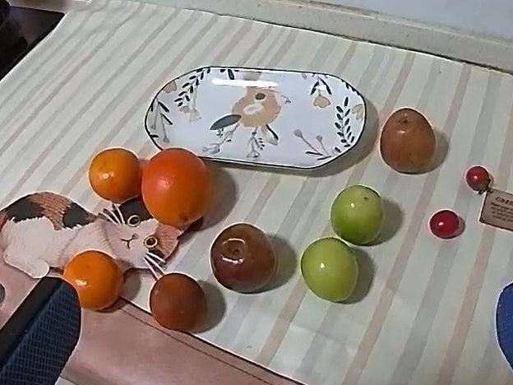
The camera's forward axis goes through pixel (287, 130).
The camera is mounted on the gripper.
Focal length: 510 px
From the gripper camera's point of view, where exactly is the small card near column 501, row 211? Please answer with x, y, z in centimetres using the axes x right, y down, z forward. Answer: (23.5, 8.1, 51.9)
